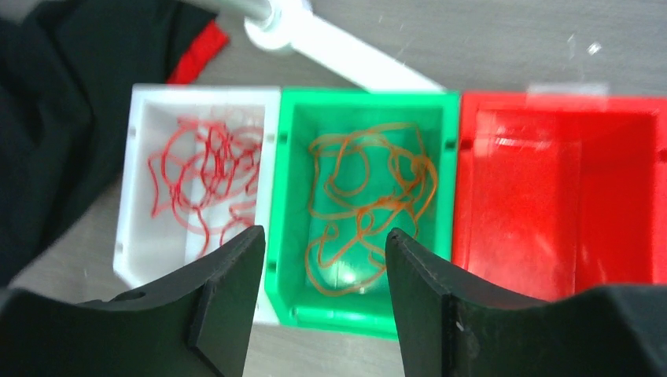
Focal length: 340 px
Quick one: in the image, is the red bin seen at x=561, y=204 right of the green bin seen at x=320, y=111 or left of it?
right
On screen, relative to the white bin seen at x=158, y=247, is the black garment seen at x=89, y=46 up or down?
up
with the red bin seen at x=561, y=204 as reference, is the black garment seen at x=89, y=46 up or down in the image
up
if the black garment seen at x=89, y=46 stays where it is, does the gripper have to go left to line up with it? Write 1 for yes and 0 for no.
1
